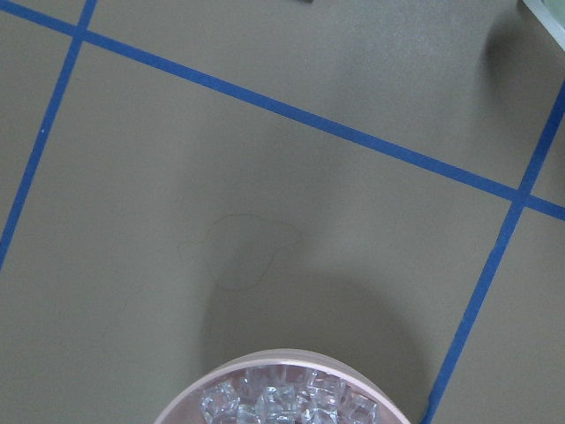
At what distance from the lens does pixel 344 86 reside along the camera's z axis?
0.339 meters

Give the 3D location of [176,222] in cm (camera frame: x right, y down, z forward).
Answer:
(-9.4, 1.0, 35.7)

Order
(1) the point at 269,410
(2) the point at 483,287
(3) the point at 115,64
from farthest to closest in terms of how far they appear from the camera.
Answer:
(3) the point at 115,64
(2) the point at 483,287
(1) the point at 269,410

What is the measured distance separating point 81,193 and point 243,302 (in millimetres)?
174

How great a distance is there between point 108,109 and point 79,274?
0.149 m

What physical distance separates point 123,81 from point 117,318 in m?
0.210

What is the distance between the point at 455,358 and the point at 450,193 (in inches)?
5.38

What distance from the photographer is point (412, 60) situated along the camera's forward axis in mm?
333

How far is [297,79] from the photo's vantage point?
1.124 ft

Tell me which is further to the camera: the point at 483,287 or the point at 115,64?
the point at 115,64

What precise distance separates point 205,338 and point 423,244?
8.02 inches

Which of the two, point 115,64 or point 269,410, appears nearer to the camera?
point 269,410

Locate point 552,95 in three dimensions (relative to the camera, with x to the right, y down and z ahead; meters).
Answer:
(0.213, -0.091, 0.323)

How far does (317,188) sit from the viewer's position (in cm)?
34.4

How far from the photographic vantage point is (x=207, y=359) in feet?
1.177

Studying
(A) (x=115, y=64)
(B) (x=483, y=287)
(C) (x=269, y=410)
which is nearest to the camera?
(C) (x=269, y=410)

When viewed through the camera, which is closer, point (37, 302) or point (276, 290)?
point (276, 290)

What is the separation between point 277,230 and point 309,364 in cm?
12.6

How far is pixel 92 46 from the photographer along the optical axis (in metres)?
0.360

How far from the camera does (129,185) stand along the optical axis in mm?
360

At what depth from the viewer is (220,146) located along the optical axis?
351 millimetres

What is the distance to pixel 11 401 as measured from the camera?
37.9 centimetres

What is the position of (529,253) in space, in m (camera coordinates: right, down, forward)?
(0.198, 0.035, 0.329)
